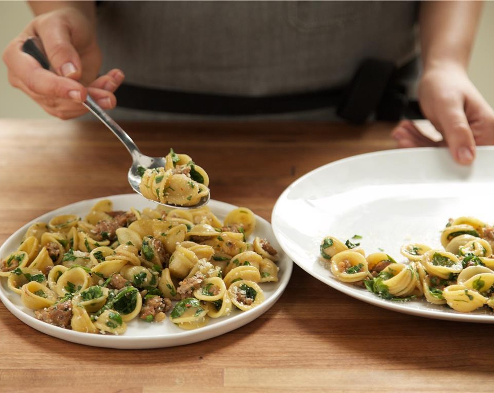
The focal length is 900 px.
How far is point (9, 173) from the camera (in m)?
0.825
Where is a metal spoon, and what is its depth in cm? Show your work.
Position in the image: (114, 127)
Edge pixels: (26, 40), (185, 207)
Size in pixels = √((185 - 26)² + (207 - 40)²) = 231 px
True size ≈ 18.9 cm
Depth = focal length · true size / size in pixels = 900 · 18.9 / 231 = 73.6 cm
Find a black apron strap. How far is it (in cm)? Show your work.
Position in the image: (346, 98)
Edge pixels: (119, 104), (405, 94)
Size in pixels = √((405 - 119)² + (104 - 94)²) = 286 px
True size ≈ 29.6 cm
Depth = focal length · true size / size in pixels = 900 · 29.6 / 286 = 93.1 cm
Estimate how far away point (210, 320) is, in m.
0.611
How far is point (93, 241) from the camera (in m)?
0.668
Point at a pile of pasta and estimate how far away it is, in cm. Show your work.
Position in the image: (175, 181)
Edge pixels: (140, 181), (209, 181)
Size in pixels = 209 - 140 = 69 px
True size ≈ 5.1 cm
Depth = focal length · true size / size in pixels = 900 · 5.1 / 69 = 66.5 cm
